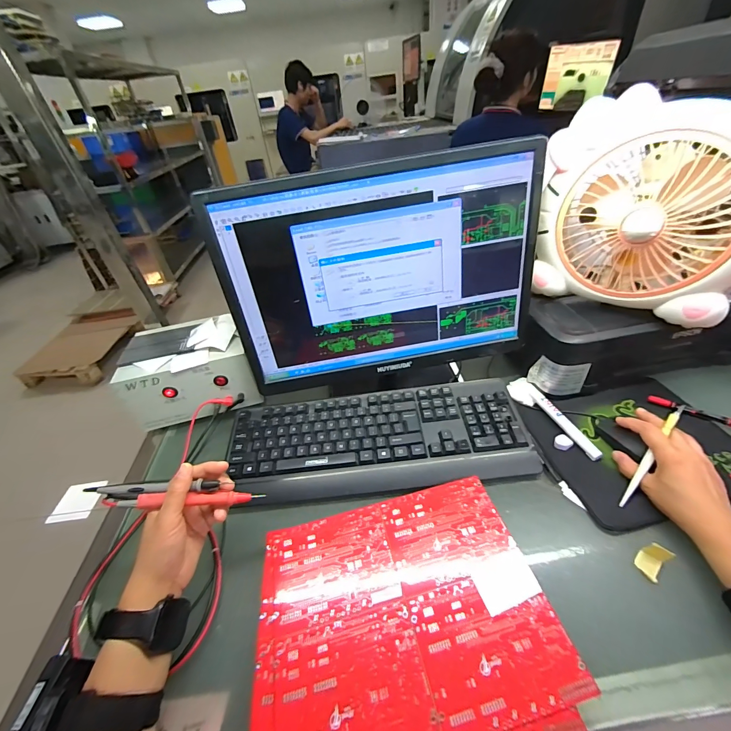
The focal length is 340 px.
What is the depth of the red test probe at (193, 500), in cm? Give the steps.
Edges: (103, 502), (262, 498)
Physical size across the line of sight ≈ 16.9 cm
Size in pixels = sqrt((262 - 103)^2 + (502 - 498)^2) = 159 px
Depth = focal length * physical size / size in pixels = 340 * 16.9 / 159 = 36.1 cm
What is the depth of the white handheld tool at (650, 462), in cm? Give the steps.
Edges: (679, 406), (621, 507)
Physical size across the line of sight ≈ 14.3 cm
Size in pixels = sqrt((679 - 621)^2 + (507 - 406)^2) = 116 px
Depth = focal length * physical size / size in pixels = 340 * 14.3 / 116 = 41.9 cm
